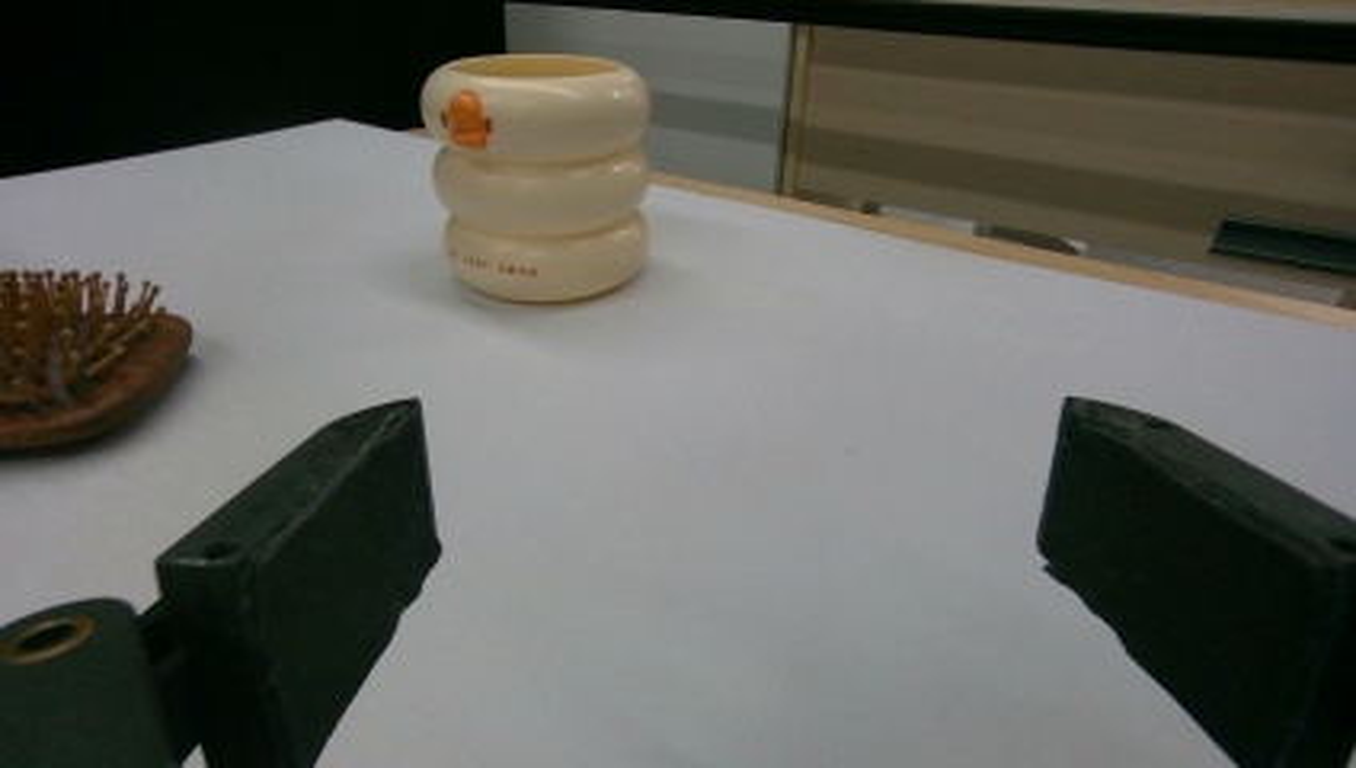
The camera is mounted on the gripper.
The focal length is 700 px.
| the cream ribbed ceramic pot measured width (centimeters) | 9.7 |
